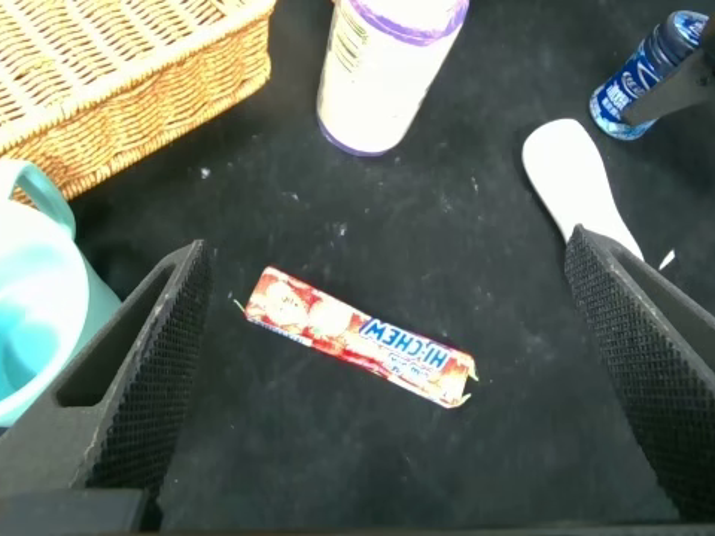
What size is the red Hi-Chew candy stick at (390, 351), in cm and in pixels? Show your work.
Real size ≈ 12.4 cm
Opposite edges: (253, 290), (464, 384)
Size in pixels = √((464 - 253)² + (384 - 290)²) = 231 px
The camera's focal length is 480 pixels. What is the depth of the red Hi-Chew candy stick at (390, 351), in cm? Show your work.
Distance from the camera = focal length × real size / size in pixels = 480 × 12.4 / 231 = 25.8 cm
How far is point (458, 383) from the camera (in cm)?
25.8
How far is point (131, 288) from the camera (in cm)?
26.2
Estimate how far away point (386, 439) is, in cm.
25.9
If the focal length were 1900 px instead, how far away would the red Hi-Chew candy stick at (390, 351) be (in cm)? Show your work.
Distance from the camera = focal length × real size / size in pixels = 1900 × 12.4 / 231 = 102.0 cm
